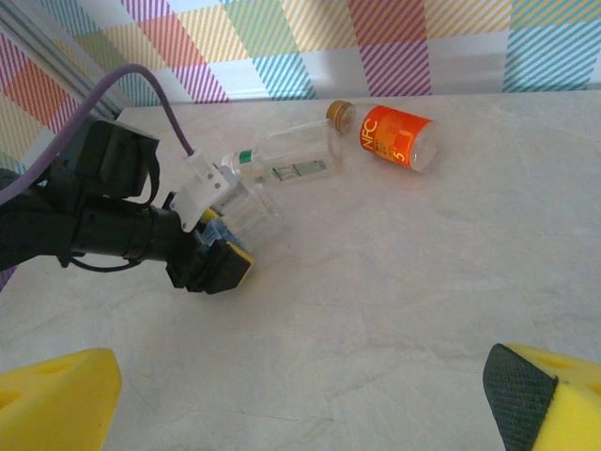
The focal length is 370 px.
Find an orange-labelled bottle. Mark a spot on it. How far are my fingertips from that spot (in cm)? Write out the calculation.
Where the fingertips would meet: pixel (301, 366), depth ≈ 9.3 cm
Orange-labelled bottle: pixel (406, 138), depth ≈ 40.7 cm
Forward = object depth − fingertip depth = 40.7 − 9.3 = 31.4 cm
Right of the fingertips ≈ 12.0 cm
Down from the fingertips ≈ -13.3 cm
Straight-line distance = √(forward² + right² + down²) = √(31.4² + 12.0² + (-13.3)²) = 36.2 cm
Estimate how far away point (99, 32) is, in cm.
62.8
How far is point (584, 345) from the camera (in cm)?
30.7
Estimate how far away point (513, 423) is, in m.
0.083
